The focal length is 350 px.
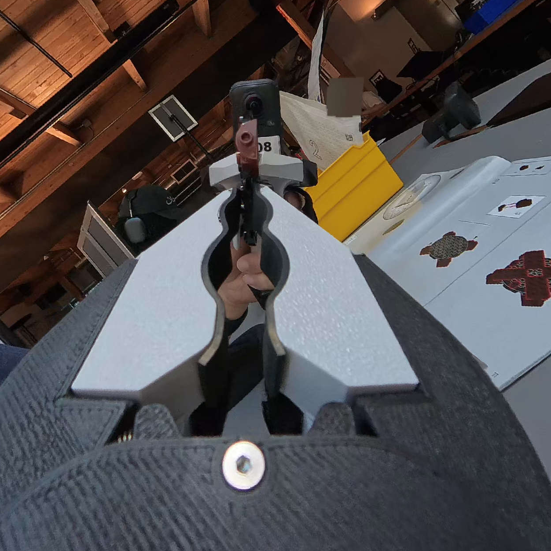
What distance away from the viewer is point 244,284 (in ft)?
1.018

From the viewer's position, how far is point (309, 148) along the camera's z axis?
2.160 feet

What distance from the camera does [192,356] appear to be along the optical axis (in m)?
0.072

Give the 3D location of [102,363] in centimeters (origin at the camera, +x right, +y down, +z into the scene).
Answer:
(-3.4, 1.6, 7.0)

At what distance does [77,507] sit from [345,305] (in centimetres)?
5.9

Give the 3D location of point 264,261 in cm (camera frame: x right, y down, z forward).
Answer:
(-0.4, -0.5, 10.9)

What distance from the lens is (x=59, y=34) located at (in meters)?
3.086

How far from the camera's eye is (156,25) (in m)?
3.380

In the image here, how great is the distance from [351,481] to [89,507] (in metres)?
0.035

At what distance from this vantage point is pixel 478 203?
0.324m

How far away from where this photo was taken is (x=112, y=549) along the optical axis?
0.156 ft

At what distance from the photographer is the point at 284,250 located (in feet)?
0.321

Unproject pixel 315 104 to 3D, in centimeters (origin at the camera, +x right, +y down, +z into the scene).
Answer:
(6.2, -26.9, 52.2)

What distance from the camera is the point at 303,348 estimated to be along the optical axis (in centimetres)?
7.5
